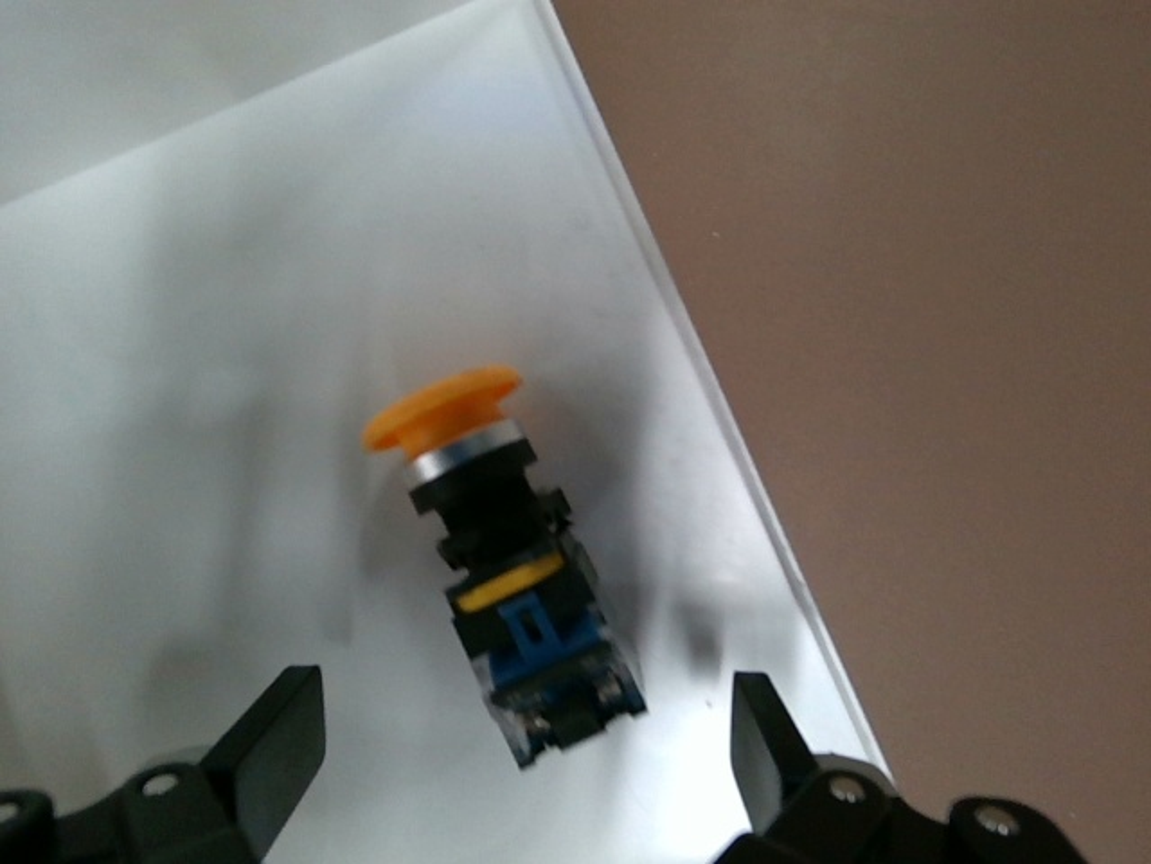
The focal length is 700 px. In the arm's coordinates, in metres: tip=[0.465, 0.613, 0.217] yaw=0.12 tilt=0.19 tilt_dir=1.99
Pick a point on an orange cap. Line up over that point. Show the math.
Orange cap: at (450, 409)
Where the gripper would land: (534, 688)
Error right in the image ≈ -0.016 m
Error up in the image ≈ 0.064 m
Image right, in the arm's axes = (cos(yaw), sin(yaw)) = (cos(0.12), sin(0.12)) = (0.993, 0.120)
Image up, in the arm's axes = (-sin(yaw), cos(yaw)) = (-0.120, 0.993)
Move = error right × image right + error up × image up = -0.016 × (0.993, 0.120) + 0.064 × (-0.120, 0.993) = (-0.024, 0.062) m
Target = tip + move = (0.465, 0.613) + (-0.024, 0.062) = (0.441, 0.675) m
Length of the move = √((-0.024)² + 0.062²) = 0.066 m
Lined up to begin with (within 0.02 m)? 0.066 ≥ 0.02, so no
